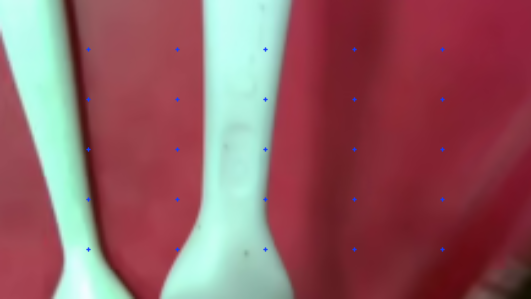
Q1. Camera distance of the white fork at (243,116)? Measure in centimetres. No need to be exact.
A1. Somewhere near 8 cm.

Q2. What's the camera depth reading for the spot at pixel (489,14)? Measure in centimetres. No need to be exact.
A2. The spot at pixel (489,14) sits about 16 cm away.

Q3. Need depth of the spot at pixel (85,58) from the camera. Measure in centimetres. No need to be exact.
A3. About 15 cm from the camera.

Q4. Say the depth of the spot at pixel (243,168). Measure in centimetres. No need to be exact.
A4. It's about 8 cm away.

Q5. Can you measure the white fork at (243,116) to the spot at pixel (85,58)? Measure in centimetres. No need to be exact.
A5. 9 cm or so.

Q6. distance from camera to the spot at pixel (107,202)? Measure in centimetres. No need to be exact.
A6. It's roughly 15 cm from the lens.

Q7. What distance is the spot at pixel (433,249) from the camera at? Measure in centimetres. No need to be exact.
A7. About 16 cm.

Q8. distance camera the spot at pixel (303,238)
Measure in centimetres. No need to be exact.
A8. 16 cm from the camera.

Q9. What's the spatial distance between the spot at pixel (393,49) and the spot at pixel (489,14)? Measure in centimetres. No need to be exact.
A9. 3 cm or so.

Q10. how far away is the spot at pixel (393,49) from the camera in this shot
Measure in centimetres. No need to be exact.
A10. 16 cm.

